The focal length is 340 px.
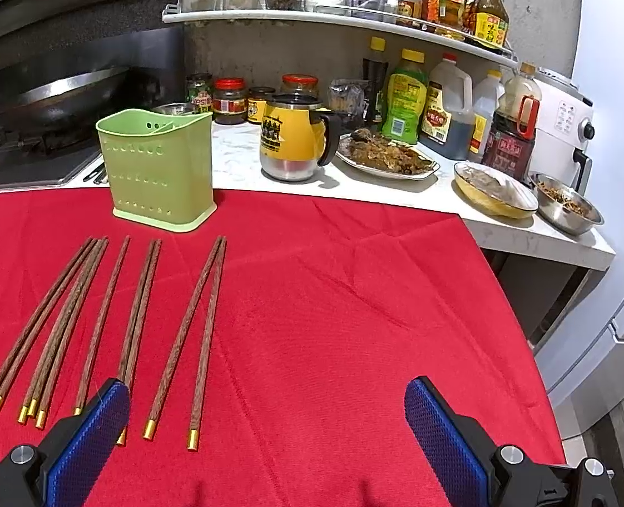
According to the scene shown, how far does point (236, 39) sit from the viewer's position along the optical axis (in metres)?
0.719

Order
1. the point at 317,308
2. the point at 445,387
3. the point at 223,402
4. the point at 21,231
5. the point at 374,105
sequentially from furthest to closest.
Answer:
1. the point at 374,105
2. the point at 21,231
3. the point at 317,308
4. the point at 445,387
5. the point at 223,402

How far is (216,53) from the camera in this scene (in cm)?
73.8

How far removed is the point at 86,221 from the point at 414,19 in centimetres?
72.3

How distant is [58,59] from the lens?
666 millimetres

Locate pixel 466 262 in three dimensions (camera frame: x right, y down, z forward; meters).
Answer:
(0.205, 0.008, 0.421)

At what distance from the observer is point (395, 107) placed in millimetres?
775

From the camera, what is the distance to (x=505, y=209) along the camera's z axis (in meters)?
0.535

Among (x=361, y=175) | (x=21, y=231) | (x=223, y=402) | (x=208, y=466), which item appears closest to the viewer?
(x=208, y=466)

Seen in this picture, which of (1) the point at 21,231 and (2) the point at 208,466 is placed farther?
(1) the point at 21,231

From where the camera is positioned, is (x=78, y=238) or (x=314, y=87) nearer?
(x=78, y=238)

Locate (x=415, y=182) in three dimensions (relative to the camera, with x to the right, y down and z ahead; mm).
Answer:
(196, -134, 615)

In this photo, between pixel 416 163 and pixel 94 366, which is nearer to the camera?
pixel 94 366

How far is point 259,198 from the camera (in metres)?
0.484

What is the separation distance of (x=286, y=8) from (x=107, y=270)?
25.10 inches

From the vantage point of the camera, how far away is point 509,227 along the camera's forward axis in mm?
545

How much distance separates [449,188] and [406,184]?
0.099 meters

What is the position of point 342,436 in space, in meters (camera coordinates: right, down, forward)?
(0.026, 0.134, 0.228)

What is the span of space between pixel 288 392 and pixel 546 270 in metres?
0.840

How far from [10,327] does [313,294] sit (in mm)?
325

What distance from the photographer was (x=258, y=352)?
0.279 metres

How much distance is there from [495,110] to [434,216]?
40.1cm

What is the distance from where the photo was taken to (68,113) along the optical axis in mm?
531
